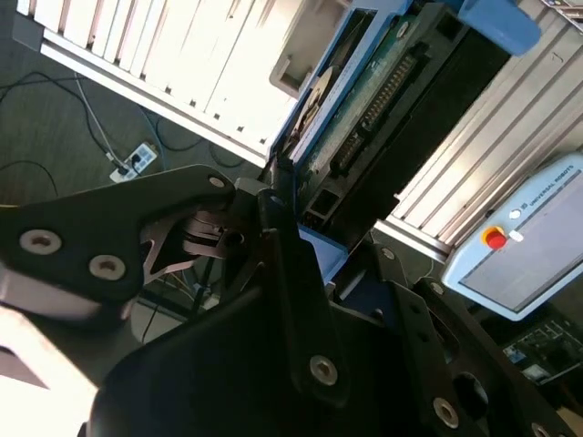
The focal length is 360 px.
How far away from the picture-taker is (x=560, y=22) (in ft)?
1.56

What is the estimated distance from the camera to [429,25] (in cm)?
10.4

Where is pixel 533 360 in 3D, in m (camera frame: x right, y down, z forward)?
(1.296, 0.775, 1.900)

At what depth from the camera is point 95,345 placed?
6.7cm

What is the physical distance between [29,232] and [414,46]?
11.1 cm

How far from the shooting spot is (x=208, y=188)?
109 mm

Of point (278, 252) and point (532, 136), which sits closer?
point (278, 252)

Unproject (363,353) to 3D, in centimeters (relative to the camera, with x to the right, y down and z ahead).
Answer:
(1.8, 3.3, 8.6)

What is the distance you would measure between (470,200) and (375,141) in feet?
1.87

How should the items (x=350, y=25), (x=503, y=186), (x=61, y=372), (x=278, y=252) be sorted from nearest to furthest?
(x=61, y=372) < (x=278, y=252) < (x=350, y=25) < (x=503, y=186)

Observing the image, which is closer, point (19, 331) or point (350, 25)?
point (19, 331)

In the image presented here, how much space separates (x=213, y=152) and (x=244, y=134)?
0.95 meters

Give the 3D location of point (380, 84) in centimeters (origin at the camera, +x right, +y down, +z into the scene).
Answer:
(2.9, -4.3, 11.7)

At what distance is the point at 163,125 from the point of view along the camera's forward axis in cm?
142.4

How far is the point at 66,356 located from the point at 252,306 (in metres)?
0.04

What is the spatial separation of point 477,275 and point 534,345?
160.5 cm

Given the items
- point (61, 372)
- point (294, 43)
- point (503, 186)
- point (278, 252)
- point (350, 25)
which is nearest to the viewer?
point (61, 372)

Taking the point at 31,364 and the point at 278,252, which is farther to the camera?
the point at 278,252

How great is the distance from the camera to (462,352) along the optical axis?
0.10 meters

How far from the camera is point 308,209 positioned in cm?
13.4

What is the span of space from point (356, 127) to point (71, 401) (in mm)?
107

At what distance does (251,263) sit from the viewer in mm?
102

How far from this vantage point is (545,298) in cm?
67.8
